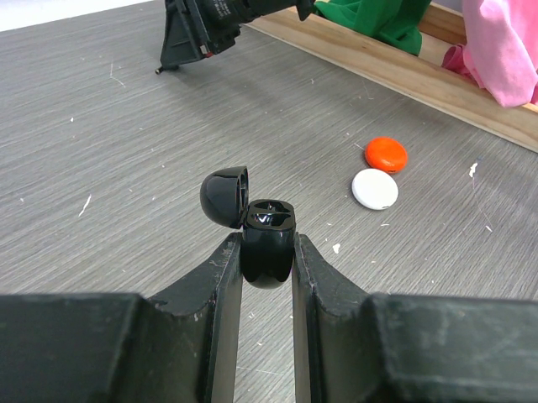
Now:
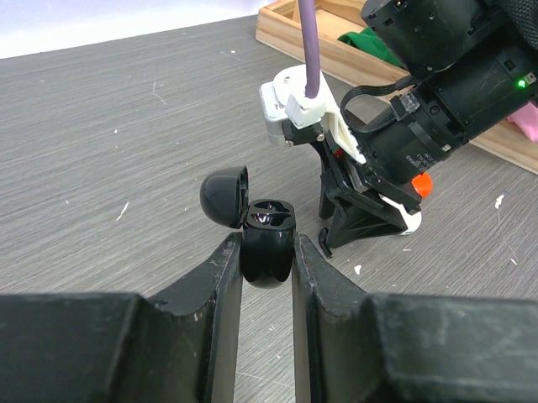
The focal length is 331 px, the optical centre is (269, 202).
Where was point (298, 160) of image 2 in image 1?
[270, 140]
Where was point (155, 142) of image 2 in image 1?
[116, 129]
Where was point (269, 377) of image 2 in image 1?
[251, 366]
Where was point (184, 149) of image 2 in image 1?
[148, 134]
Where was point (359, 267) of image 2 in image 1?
[338, 246]
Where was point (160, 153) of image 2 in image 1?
[122, 140]
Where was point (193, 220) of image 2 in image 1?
[163, 210]
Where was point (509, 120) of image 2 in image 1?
[481, 86]
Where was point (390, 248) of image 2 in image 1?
[368, 224]
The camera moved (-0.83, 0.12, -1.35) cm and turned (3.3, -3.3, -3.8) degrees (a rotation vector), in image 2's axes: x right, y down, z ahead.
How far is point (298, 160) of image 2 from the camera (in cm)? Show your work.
Same point in image 1: (270, 140)
Lens distortion: small
With the camera's turn undone = (270, 140) rotated by (-3.3, 3.3, 3.8) degrees = (292, 160)
Parallax in x = 292 − 298 = -6 px, too small to triangulate
Estimated depth ≈ 41.0 cm
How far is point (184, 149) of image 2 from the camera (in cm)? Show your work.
Same point in image 1: (148, 134)
Lens distortion: small
With the camera's turn undone = (148, 134) rotated by (-3.3, 3.3, 3.8) degrees = (174, 148)
Parallax in x = 174 − 184 = -10 px
Pixels from centre = 174 − 269 = -95 px
Depth = (focal length × move right − pixels from centre × move ahead) ÷ parallax = (331 × (-0.83) − (-95) × (-1.35)) ÷ (-10) = (-274.73 − 128.25) ÷ (-10) = -402.98 ÷ (-10) = 40.3 cm
